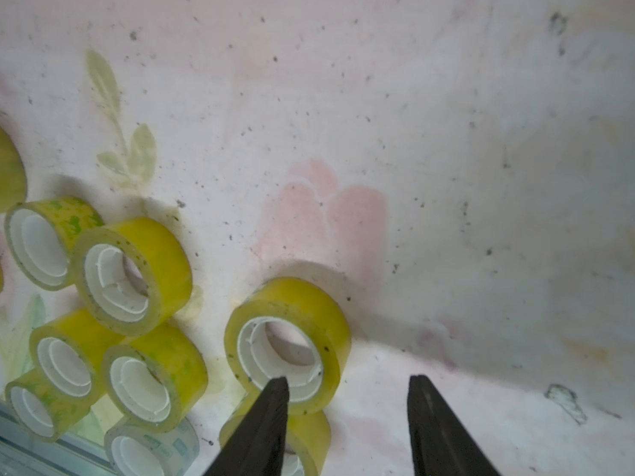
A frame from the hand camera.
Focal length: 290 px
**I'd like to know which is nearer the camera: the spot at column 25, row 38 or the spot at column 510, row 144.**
the spot at column 510, row 144

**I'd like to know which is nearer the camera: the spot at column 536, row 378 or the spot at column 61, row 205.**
the spot at column 536, row 378

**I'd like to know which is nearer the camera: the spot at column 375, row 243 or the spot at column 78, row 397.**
the spot at column 375, row 243

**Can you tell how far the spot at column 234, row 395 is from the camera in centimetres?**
around 15.6 centimetres

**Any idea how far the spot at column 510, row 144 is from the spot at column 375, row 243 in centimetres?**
around 5.2 centimetres

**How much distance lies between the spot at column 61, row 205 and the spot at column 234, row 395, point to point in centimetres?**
around 11.7 centimetres

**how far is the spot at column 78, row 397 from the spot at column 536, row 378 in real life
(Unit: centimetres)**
around 22.3 centimetres

